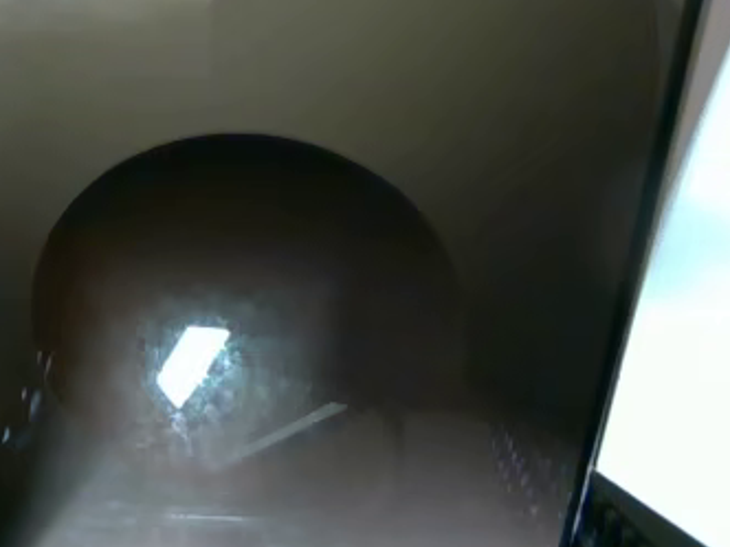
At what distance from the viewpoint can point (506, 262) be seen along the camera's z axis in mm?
76

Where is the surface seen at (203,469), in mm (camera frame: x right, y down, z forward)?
(-19, 23, 83)

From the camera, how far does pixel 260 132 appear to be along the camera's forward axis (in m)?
0.07

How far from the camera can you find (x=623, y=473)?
93.1cm

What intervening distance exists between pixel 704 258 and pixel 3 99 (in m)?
0.62

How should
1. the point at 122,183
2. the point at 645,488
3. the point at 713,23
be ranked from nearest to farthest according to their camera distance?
the point at 122,183
the point at 713,23
the point at 645,488

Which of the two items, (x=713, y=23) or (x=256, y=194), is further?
(x=713, y=23)

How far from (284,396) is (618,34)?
50mm

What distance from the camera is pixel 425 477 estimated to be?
8.7cm

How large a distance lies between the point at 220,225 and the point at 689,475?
33.09 inches

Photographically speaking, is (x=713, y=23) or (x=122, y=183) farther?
(x=713, y=23)

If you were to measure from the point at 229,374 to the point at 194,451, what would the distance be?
0.45 inches

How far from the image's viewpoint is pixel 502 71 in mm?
67

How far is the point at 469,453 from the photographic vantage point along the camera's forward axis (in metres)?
0.09

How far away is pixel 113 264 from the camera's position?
0.07 meters

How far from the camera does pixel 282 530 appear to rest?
0.290 feet

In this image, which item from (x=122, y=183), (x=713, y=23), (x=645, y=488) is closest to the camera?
(x=122, y=183)

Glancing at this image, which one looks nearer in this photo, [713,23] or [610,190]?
[610,190]

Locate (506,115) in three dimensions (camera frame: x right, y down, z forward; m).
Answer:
(0.013, -0.015, 0.069)

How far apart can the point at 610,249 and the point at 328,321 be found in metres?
0.03

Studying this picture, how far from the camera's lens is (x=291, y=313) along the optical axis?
0.08 meters

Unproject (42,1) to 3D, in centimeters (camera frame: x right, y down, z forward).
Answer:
(-2.9, -2.4, 6.0)
